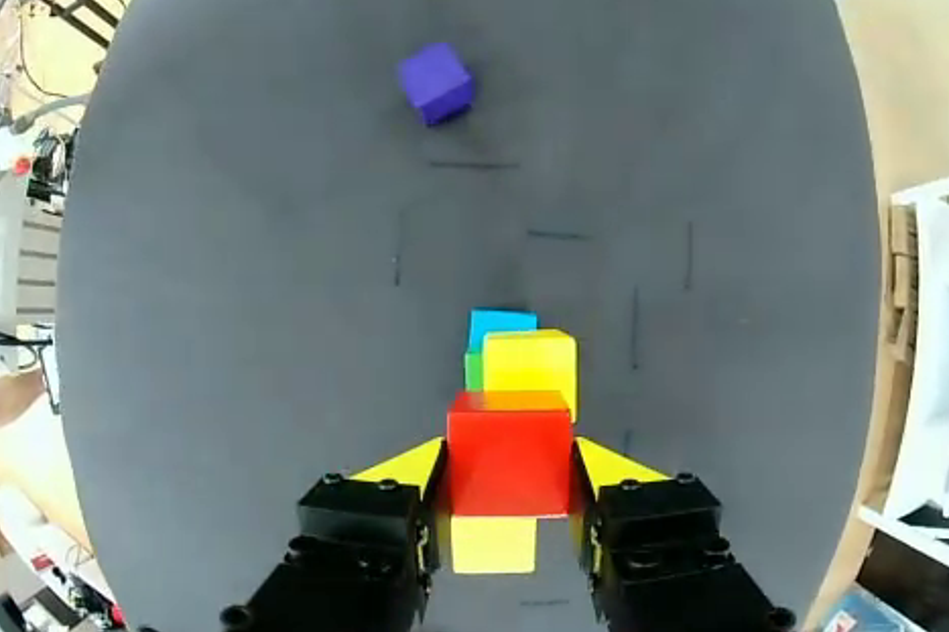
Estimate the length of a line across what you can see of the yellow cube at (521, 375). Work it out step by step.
Actual span ≈ 3.1 cm
Opposite edges: (482, 375), (578, 375)
Span in pixels = 578 - 482 = 96 px
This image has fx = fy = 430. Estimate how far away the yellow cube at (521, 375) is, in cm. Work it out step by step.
Distance = focal length · actual span / span in pixels = 430 · 3.1 / 96 = 13.9 cm
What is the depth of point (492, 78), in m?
0.230
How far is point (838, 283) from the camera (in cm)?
24.5
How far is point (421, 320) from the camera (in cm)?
22.4
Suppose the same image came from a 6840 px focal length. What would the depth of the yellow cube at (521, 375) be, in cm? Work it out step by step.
Distance = focal length · actual span / span in pixels = 6840 · 3.1 / 96 = 220.9 cm
